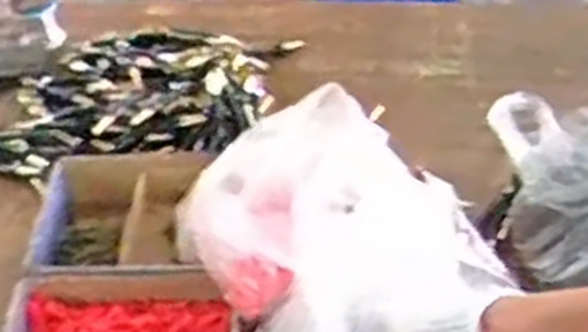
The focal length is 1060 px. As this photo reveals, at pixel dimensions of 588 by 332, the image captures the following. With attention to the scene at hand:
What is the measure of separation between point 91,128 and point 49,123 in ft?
0.201

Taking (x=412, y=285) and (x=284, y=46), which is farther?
(x=284, y=46)

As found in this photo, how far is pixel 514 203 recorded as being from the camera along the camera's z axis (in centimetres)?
116.6

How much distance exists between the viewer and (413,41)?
1.422 metres

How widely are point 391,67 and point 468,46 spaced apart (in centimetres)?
12.9

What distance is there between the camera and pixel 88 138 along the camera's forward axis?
1351 millimetres

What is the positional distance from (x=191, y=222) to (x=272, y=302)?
0.114 metres

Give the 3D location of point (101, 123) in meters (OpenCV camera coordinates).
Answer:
(-0.242, -0.053, 1.358)

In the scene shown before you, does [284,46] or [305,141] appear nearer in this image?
[305,141]

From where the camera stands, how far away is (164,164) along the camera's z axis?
48.45 inches

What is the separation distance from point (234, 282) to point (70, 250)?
0.891ft

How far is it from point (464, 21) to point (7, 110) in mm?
628

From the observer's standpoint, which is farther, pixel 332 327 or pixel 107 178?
pixel 107 178

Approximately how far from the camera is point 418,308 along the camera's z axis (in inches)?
41.12

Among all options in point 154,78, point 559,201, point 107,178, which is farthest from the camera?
point 154,78

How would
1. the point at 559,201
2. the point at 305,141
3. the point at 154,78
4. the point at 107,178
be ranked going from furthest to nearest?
the point at 154,78 > the point at 107,178 > the point at 559,201 > the point at 305,141

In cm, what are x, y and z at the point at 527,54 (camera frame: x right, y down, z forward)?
(31.0, -14.9, 139.0)

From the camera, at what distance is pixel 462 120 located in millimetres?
1293

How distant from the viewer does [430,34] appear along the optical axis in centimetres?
143.8

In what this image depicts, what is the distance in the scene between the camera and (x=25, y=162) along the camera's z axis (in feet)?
4.455

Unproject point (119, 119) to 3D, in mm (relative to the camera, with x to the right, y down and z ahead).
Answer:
(-219, -59, 1356)

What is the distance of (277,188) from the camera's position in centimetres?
101.2

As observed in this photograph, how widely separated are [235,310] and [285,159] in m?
0.165
